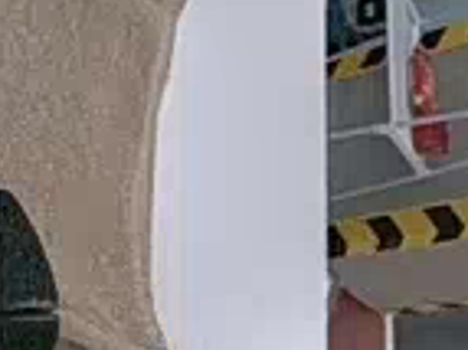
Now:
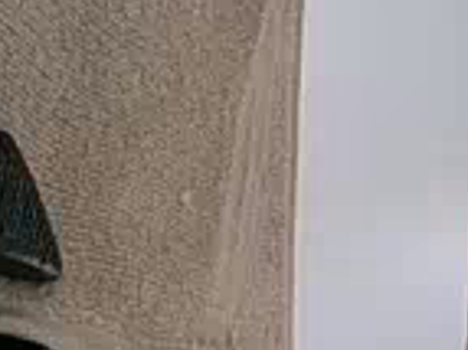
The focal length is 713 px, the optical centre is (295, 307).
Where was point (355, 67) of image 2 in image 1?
[204, 198]
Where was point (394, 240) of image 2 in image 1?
out of view
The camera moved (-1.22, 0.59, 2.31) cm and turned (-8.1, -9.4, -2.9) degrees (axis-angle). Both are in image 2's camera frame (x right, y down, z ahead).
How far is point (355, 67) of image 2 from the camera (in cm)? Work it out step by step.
Same point in image 1: (204, 198)
Lens distortion: small
Without the rotation = (204, 198) rotated by (8.1, 9.4, 2.9) degrees = (329, 91)
Parallax in x = 329 - 355 = -26 px
Pixels from centre = 329 - 295 = 34 px
Depth = (focal length * move right - pixels from centre * move ahead) / parallax = (713 * (-1.22) - 34 * 2.31) / (-26) = (-869.86 - 78.54) / (-26) = -948.4 / (-26) = 36.5 cm
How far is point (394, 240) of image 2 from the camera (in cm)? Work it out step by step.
Same point in image 1: out of view, so can't triangulate
Depth ≈ 39.3 cm
